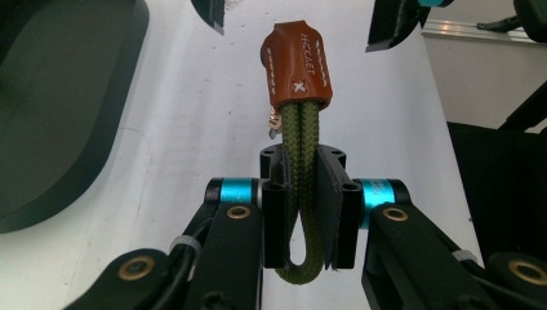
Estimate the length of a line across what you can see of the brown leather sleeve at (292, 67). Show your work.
Real size ≈ 1.9 cm
Endpoints: (268, 72), (325, 61)
Size in the image = sqrt((325 - 268)^2 + (72 - 61)^2) = 58 px
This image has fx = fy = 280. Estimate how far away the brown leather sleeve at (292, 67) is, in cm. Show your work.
Depth = focal length * real size / size in the image = 280 * 1.9 / 58 = 9.2 cm
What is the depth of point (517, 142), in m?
0.397
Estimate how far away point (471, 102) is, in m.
0.913
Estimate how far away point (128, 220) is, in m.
0.217
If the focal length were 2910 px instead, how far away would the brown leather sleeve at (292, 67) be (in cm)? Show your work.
Depth = focal length * real size / size in the image = 2910 * 1.9 / 58 = 95.3 cm
